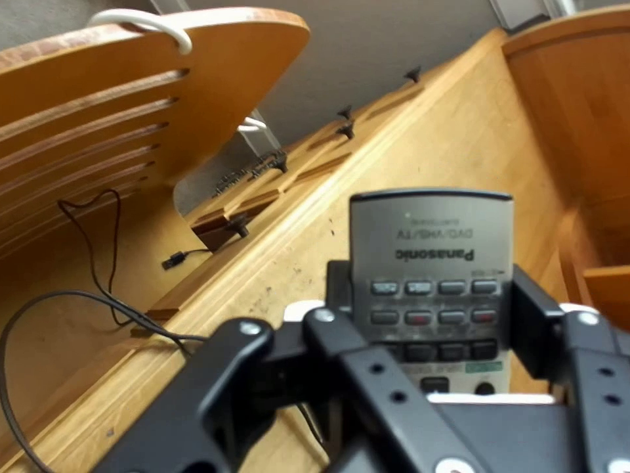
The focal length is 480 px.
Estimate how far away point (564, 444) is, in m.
0.084
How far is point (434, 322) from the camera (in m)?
0.145
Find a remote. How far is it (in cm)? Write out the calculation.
Location: (429, 234)
Endpoints: (352, 291), (509, 291)
Apparent span = 509 − 352 = 157 px
Real span ≈ 4.8 cm
Distance from the camera = focal length × real span / apparent span = 480 × 4.8 / 157 = 14.7 cm
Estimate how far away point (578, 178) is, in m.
0.737
